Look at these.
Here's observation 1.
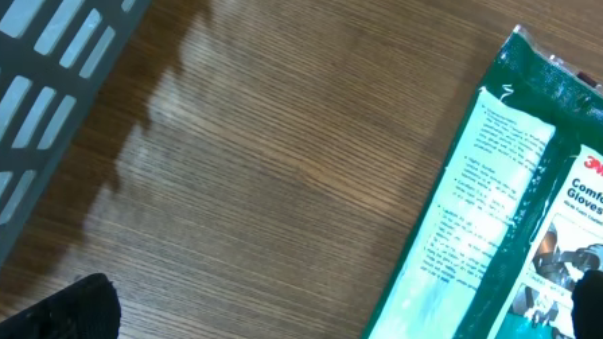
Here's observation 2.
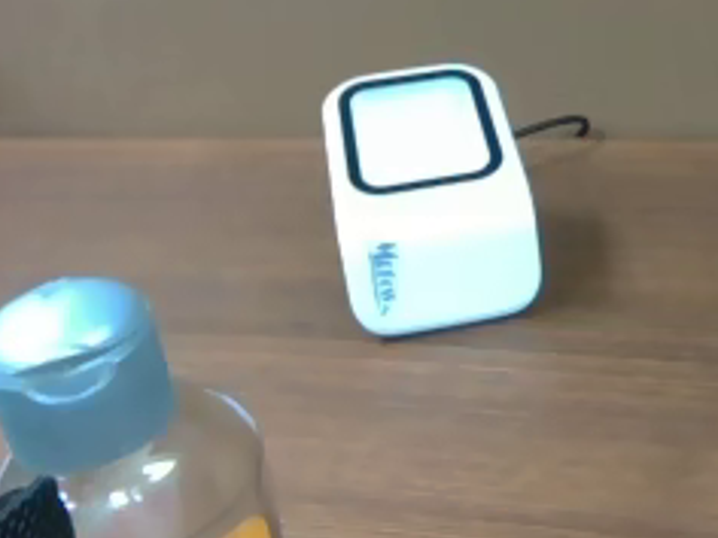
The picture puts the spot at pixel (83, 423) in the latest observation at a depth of 8 inches.
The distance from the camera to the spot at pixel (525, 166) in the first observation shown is 10 inches.
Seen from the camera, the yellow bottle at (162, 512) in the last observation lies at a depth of 8 inches.
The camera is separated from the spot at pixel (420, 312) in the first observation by 10 inches.
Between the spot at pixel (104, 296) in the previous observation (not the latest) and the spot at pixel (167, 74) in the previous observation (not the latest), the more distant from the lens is the spot at pixel (167, 74) in the previous observation (not the latest).
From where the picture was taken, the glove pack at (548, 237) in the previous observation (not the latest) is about 10 inches away.
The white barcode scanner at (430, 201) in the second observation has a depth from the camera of 17 inches.
